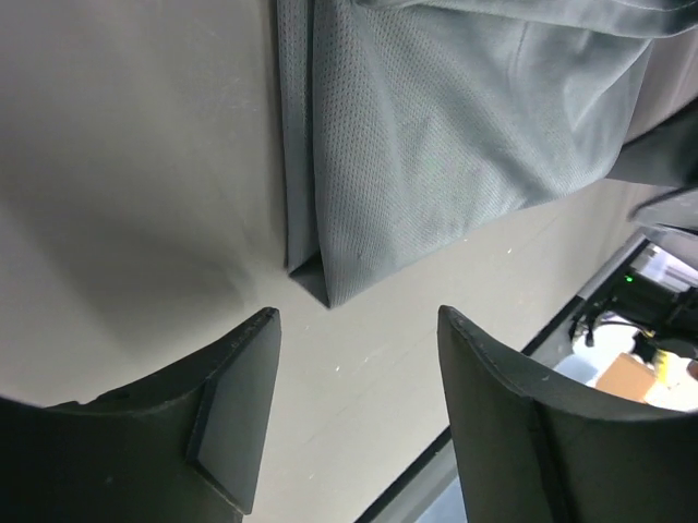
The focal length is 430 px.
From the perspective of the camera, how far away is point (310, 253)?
0.508 feet

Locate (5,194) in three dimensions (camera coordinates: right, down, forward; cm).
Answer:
(-7.4, -1.4, 8.9)

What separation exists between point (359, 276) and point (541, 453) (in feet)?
0.314

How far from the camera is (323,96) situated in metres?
0.114

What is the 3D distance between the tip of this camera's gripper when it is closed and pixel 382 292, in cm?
6.1

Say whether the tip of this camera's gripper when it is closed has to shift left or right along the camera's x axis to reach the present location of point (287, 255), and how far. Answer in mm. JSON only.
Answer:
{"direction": "left", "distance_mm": 25}

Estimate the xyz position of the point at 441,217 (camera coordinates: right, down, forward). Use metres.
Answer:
(0.037, -0.019, 0.181)

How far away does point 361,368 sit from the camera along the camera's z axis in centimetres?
23.5

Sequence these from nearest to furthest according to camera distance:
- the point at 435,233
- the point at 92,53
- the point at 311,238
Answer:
the point at 92,53 → the point at 311,238 → the point at 435,233

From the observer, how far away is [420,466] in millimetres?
424

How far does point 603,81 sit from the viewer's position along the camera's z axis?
0.196 meters

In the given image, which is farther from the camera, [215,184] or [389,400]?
[389,400]

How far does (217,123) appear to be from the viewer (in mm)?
112

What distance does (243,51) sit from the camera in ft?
0.350

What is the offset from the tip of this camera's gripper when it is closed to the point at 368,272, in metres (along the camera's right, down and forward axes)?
(0.004, -0.015, 0.004)

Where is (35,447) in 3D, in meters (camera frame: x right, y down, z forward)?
(-0.032, 0.019, 0.042)

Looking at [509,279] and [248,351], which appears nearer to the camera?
[248,351]

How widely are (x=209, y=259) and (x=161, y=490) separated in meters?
0.077

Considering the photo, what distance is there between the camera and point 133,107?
0.097 m

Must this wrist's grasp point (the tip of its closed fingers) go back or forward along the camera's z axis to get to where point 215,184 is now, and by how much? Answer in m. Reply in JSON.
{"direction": "back", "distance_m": 0.029}

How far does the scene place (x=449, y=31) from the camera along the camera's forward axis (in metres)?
0.131

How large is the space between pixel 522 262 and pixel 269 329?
0.241 metres

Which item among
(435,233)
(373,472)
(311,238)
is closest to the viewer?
(311,238)

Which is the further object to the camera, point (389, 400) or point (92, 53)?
point (389, 400)

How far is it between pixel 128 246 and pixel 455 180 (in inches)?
4.91

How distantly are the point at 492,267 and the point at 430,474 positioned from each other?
275 millimetres

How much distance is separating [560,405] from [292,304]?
0.119 meters
